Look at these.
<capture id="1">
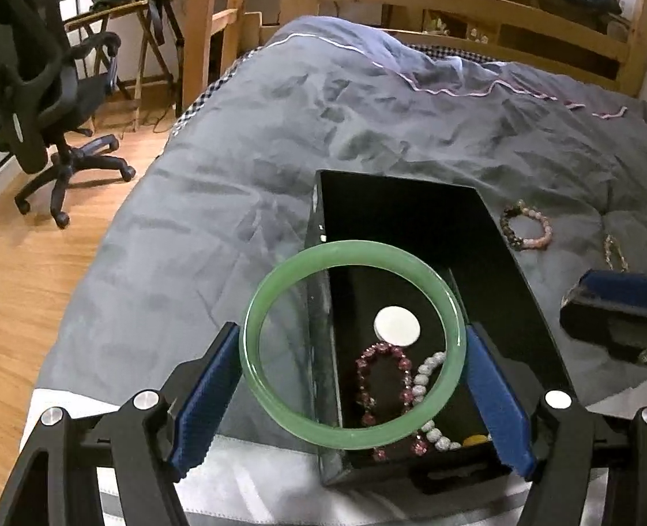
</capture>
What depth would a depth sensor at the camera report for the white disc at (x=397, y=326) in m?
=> approximately 0.223 meters
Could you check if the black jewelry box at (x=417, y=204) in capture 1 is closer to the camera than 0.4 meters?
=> yes
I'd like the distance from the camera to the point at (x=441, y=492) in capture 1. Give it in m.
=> approximately 0.124 meters
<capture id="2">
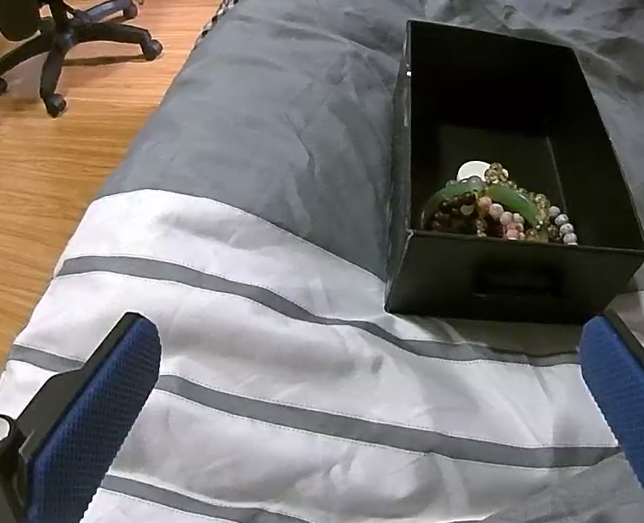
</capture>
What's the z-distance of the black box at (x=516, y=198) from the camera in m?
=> approximately 0.291 meters
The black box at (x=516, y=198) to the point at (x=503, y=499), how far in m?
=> approximately 0.172 meters
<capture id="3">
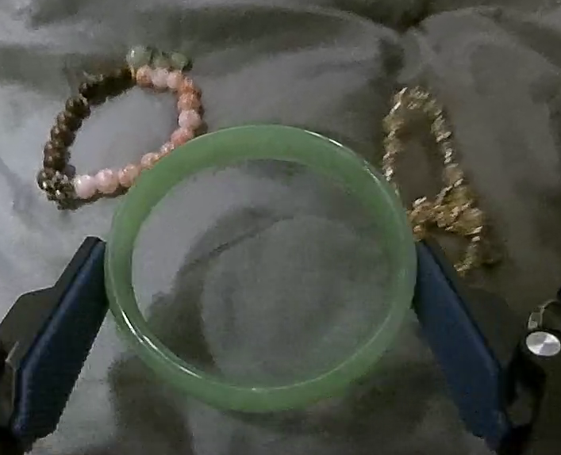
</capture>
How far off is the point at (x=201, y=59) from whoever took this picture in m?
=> approximately 0.191 meters
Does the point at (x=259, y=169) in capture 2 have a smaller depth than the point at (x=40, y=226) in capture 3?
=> no
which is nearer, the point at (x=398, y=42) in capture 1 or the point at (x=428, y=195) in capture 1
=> the point at (x=428, y=195) in capture 1
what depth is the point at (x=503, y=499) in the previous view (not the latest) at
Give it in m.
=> approximately 0.196 meters
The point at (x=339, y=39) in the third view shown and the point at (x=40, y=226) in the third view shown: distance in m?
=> approximately 0.139 meters
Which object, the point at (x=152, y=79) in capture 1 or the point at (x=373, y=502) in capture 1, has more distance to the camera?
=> the point at (x=152, y=79) in capture 1
